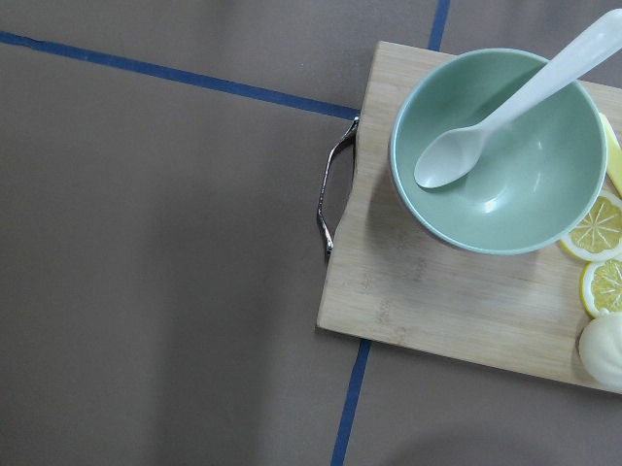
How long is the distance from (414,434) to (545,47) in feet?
1.116

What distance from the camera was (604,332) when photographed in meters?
0.336

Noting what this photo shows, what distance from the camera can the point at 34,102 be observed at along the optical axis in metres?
0.382

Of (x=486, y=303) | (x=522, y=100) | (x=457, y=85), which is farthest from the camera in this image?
(x=486, y=303)

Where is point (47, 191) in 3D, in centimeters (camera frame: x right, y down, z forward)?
(-22.4, -3.4, 37.9)

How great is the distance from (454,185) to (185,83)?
0.237m

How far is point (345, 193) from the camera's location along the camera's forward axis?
0.373 m

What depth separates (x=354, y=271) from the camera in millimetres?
360

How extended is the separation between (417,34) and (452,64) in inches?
3.97

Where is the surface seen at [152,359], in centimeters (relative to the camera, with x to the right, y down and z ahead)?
(-13.2, 10.6, 37.2)

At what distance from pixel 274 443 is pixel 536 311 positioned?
0.237 m

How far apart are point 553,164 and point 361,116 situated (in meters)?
0.146

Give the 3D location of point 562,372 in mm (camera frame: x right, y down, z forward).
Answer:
(199, 112, 357)

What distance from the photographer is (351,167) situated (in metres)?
0.374

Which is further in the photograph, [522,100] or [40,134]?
[40,134]

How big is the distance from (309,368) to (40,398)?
8.87 inches

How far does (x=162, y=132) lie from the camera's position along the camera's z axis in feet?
1.243

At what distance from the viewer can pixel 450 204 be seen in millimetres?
338

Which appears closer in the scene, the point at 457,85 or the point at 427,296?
the point at 457,85

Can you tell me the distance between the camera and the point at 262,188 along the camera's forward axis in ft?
1.232

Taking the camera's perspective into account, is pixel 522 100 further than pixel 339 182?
No

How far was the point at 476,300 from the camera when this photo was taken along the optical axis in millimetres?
359

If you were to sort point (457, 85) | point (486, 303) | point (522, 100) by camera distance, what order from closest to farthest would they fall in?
point (522, 100) → point (457, 85) → point (486, 303)
